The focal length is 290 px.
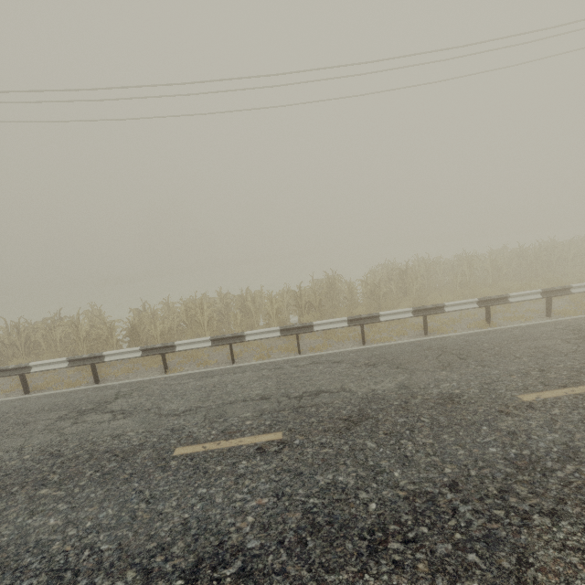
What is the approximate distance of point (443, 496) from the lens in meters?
3.39

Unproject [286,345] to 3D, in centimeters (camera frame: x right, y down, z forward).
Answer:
(-19, 173, 948)

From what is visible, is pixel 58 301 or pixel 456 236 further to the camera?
pixel 456 236

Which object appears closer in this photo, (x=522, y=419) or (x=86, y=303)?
(x=522, y=419)

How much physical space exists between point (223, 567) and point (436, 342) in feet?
23.2

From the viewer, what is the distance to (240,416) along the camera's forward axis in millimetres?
5539

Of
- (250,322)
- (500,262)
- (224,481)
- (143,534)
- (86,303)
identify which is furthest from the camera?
(86,303)

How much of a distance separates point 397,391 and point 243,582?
3.92 metres

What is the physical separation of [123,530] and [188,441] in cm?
153

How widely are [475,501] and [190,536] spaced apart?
324cm

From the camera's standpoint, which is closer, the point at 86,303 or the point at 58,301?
the point at 86,303

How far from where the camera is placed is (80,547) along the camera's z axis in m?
3.33

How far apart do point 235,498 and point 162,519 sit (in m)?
0.88

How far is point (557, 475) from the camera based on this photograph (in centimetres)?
347

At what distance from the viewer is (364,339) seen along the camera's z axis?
898 cm

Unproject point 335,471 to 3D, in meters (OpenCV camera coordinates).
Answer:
(0.57, 2.41, 3.95)

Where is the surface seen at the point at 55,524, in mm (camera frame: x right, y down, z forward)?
(-2987, 2918, 3684)

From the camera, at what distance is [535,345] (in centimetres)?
696

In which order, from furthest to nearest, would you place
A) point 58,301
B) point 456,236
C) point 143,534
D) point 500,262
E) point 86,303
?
1. point 456,236
2. point 58,301
3. point 86,303
4. point 500,262
5. point 143,534

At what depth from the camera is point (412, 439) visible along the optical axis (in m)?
4.35

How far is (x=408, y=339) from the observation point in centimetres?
898

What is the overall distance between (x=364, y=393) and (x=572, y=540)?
326 centimetres

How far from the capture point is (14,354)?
11711 mm
